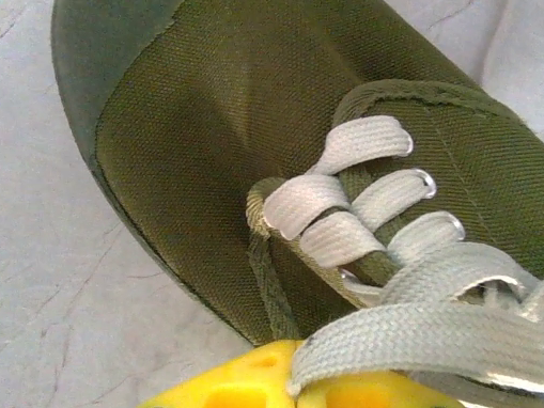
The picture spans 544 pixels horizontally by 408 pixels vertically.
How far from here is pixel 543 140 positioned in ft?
0.482

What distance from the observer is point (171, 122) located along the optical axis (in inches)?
4.74

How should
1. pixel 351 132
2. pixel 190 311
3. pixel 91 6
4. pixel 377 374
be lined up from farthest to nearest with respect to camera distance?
pixel 190 311 > pixel 91 6 > pixel 351 132 > pixel 377 374

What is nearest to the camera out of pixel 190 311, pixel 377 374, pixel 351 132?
pixel 377 374

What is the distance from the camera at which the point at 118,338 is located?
0.145 m

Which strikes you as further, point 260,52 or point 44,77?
point 44,77

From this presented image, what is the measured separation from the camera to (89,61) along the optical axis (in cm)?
11.9

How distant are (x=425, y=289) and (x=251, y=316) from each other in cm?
5.4

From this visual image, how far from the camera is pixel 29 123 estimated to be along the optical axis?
0.155 m

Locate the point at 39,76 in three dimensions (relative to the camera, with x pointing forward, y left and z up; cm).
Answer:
(15.7, 8.5, 4.7)

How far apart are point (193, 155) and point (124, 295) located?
0.059 meters

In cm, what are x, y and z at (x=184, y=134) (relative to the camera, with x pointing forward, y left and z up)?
(12.1, 2.5, 2.0)

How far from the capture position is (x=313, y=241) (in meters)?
0.090

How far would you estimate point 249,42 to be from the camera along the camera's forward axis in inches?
4.40

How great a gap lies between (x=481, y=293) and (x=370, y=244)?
0.074 feet

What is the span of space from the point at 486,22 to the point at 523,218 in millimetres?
95

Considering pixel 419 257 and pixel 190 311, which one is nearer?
pixel 419 257

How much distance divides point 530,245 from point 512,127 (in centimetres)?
3.1

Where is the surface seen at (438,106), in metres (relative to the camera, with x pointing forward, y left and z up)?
(0.103, -0.042, 0.025)

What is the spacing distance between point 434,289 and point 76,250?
0.124 metres

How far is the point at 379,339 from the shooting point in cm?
6.0

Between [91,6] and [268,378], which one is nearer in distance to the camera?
[268,378]

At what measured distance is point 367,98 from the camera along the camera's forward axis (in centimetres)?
9.9
